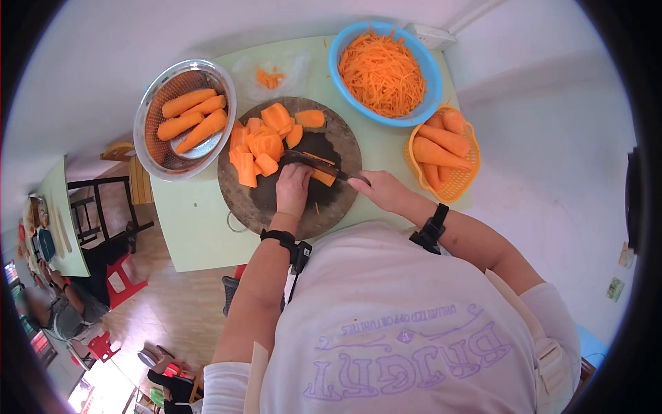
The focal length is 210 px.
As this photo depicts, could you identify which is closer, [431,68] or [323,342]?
[323,342]

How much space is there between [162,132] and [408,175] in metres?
0.684

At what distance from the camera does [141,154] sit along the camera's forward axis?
1.221 feet

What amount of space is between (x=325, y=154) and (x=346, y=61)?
242mm

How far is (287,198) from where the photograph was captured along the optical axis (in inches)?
16.80

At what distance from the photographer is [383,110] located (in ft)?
1.530

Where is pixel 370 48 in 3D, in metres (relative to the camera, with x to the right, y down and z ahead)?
(0.120, -0.356, 0.394)

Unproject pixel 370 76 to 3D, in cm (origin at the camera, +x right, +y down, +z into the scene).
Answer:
(11.4, -27.9, 40.7)

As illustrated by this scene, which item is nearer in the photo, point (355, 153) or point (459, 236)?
point (459, 236)

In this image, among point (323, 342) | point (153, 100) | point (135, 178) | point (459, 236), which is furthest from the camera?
point (135, 178)

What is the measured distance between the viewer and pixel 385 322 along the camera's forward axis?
6.52 inches

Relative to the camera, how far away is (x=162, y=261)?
3.972 feet

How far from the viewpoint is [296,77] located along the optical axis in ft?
1.477

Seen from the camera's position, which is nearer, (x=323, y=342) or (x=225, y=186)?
(x=323, y=342)

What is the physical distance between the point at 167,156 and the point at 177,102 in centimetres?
14.7

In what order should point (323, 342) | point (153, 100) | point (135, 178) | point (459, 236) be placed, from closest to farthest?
point (323, 342) → point (459, 236) → point (153, 100) → point (135, 178)

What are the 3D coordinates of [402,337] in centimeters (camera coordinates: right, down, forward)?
(7.3, 12.2, 14.7)

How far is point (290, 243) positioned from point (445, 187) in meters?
0.454

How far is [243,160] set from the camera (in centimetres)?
44.0

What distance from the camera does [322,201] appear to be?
50.0 centimetres

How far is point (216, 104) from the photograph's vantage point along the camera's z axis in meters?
0.436

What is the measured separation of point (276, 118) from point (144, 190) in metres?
0.980

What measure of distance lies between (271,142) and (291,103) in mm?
119
